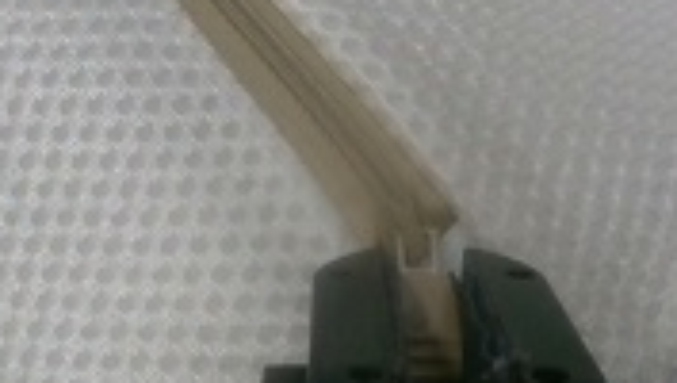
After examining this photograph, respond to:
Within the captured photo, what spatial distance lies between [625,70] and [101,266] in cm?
9.0

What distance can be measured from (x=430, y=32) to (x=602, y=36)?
3.1 cm

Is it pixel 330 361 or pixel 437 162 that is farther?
pixel 437 162

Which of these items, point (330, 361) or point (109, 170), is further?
point (109, 170)

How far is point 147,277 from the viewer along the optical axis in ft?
0.375

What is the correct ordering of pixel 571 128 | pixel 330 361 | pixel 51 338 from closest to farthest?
pixel 330 361
pixel 51 338
pixel 571 128

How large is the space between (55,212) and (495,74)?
7.2cm

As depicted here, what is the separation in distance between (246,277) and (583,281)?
48 millimetres

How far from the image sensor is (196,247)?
11.7 cm

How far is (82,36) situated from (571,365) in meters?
0.096

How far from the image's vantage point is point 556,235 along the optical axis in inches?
4.80

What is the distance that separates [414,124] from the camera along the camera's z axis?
12.9 centimetres

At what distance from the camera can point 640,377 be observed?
0.367ft

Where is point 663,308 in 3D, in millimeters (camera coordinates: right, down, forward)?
(46, 17, 116)

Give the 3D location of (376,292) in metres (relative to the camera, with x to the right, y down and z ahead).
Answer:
(0.004, 0.011, 0.093)

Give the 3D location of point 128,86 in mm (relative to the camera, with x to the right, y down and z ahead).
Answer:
(-32, -16, 131)

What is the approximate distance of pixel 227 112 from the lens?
0.423 feet

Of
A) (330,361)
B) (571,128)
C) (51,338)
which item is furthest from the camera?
(571,128)

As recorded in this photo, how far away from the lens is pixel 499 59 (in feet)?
0.462

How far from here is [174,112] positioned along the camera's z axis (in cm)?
12.9

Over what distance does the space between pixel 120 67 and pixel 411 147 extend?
0.047 metres

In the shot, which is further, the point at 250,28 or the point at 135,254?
the point at 250,28

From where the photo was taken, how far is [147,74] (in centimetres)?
13.2
